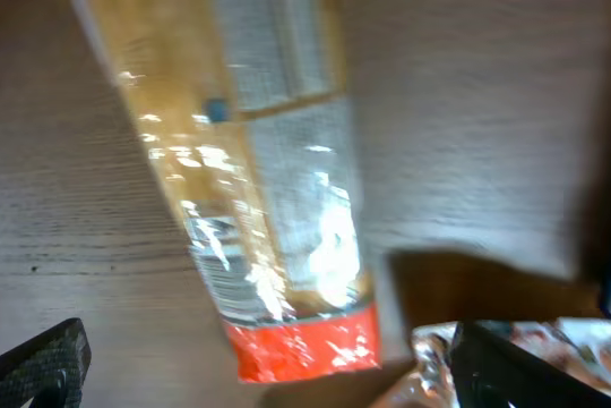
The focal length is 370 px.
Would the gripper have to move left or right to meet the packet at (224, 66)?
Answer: Left, I think.
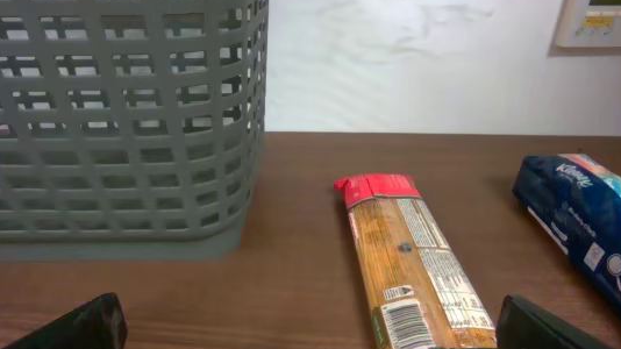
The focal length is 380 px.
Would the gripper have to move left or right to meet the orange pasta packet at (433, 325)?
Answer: Right, I think.
